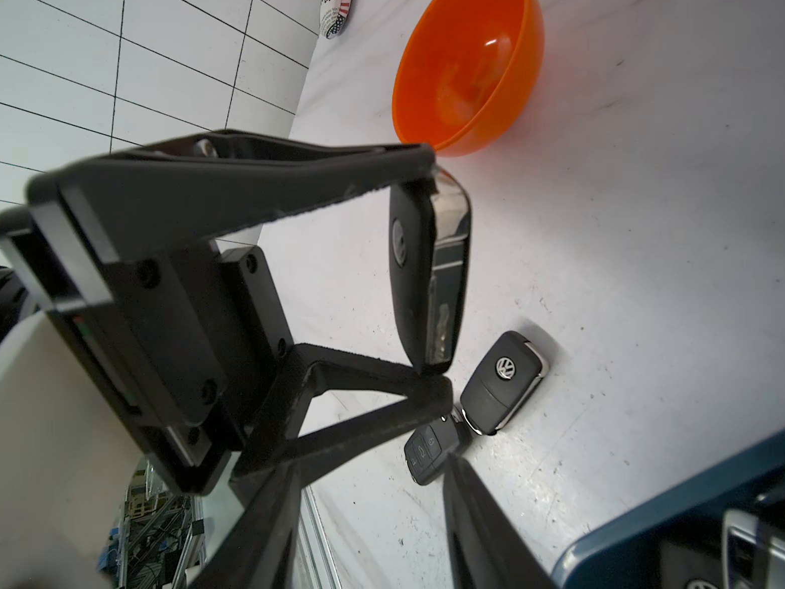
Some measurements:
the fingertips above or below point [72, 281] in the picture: below
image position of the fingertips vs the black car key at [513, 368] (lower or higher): lower
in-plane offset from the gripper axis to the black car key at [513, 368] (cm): 9 right, 5 down
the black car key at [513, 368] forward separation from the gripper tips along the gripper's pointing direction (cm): 10
